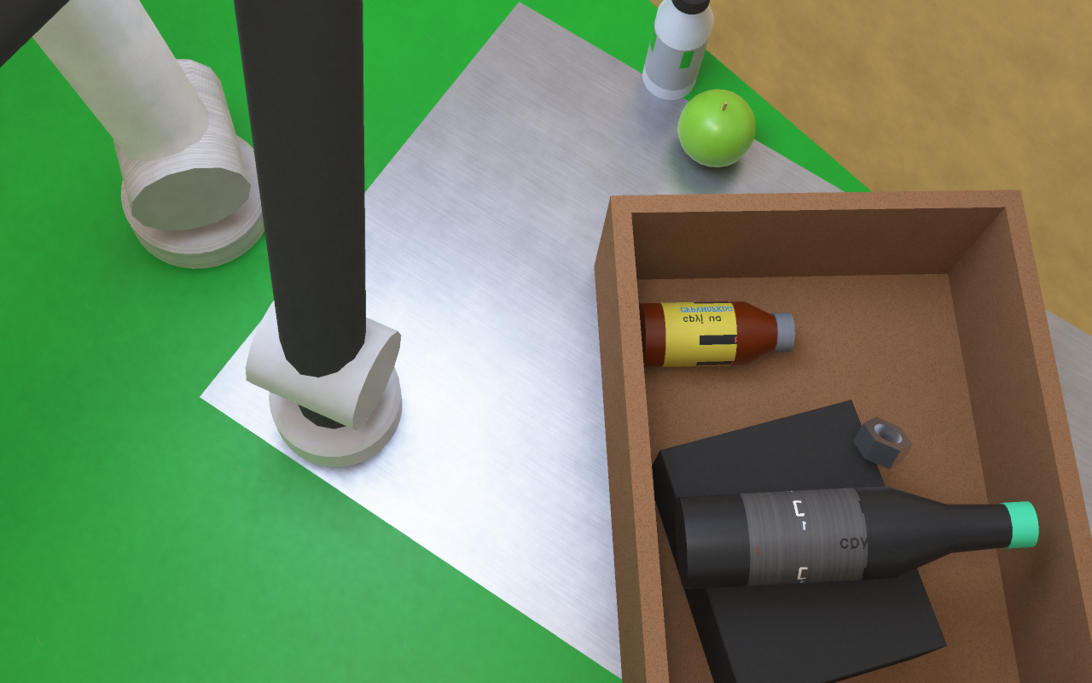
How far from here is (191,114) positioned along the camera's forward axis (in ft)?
2.82

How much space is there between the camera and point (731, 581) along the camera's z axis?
81.9 centimetres

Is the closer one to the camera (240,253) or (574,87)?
(240,253)

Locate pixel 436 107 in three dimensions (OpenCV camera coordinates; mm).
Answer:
(-91, -195, 1057)

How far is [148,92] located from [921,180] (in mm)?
1007

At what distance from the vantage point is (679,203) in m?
0.90

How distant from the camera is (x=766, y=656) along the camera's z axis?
84.0 centimetres

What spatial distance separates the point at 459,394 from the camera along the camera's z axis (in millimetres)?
967

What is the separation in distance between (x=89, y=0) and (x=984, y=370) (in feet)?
2.20

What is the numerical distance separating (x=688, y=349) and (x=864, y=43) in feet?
2.12

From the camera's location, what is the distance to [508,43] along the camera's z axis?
108.4 cm

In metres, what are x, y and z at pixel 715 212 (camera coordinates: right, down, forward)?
(0.120, -0.092, 0.903)

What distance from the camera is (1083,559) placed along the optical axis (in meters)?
0.83

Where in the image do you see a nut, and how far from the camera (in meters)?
(882, 442), 0.871 meters

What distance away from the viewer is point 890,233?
95.0 cm

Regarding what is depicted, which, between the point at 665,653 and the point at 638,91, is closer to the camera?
the point at 665,653

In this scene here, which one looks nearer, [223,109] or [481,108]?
[223,109]

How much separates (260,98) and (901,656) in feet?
1.81
